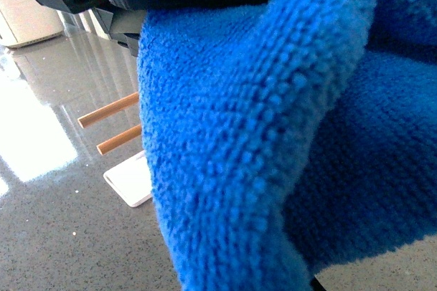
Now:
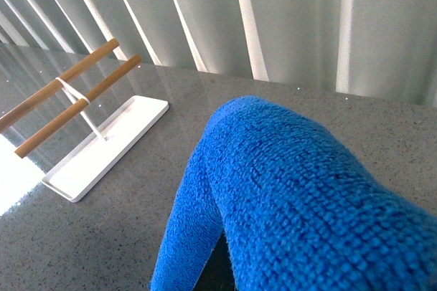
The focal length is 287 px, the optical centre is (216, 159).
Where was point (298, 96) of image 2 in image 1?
hidden
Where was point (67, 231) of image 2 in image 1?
[120, 235]
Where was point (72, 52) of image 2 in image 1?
hidden
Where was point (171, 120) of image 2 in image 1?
hidden
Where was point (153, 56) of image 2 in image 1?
hidden
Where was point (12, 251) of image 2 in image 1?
[64, 238]
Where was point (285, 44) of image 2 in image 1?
hidden
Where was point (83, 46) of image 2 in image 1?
hidden
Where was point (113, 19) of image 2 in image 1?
hidden
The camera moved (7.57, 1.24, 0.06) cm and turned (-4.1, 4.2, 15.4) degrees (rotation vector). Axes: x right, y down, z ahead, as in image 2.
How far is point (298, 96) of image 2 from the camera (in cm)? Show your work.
Match in image 1: hidden, so can't triangulate
Depth ≈ 47.2 cm
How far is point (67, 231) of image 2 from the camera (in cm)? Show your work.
Match in image 1: (120, 235)
Lens distortion: small
Corrected for the turn = (120, 235) rotated by (4.1, -4.2, -15.4) degrees = (120, 241)
Parallax in x = 120 - 67 = 53 px
Pixels from centre = 120 - 216 = -96 px
Depth = (focal length × move right - pixels from centre × move ahead) / parallax = (287 × 7.57 - (-96) × 0.06) / 53 = (2172.59 - (-5.76)) / 53 = 2178.35 / 53 = 41.1 cm
